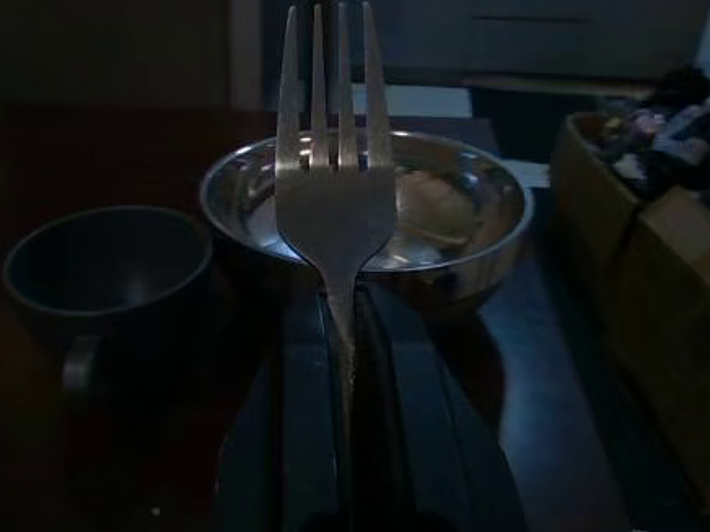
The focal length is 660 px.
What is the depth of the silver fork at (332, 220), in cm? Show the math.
Actual size ~ 2.2 cm
Edges: (277, 220), (394, 220)
Apparent size = 394 - 277 = 117 px
Depth = focal length * actual size / apparent size = 660 * 2.2 / 117 = 12.4 cm
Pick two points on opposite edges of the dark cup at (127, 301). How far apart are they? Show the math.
Actual size ~ 7.8 cm
Edges: (15, 301), (204, 301)
Apparent size = 204 - 15 = 189 px
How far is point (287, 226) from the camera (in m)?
0.124
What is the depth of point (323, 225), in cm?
12.3
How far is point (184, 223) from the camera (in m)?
0.341
